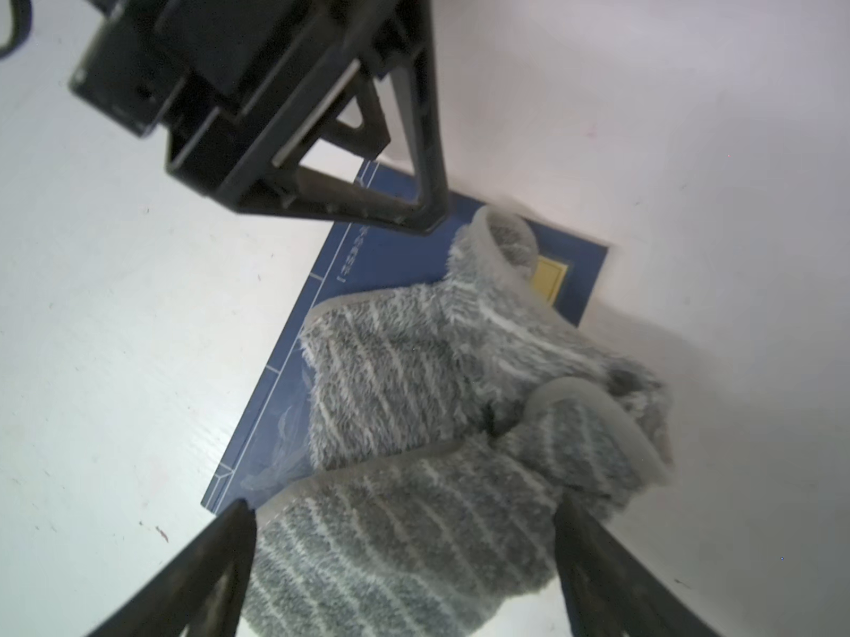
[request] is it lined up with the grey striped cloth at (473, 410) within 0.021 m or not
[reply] Nope
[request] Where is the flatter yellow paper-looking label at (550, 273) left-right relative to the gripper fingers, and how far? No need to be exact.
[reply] 8 cm to the right
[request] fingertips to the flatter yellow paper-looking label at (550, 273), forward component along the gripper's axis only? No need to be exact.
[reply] Approximately 11 cm
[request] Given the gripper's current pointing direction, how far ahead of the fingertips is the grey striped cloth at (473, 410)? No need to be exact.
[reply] Approximately 6 cm
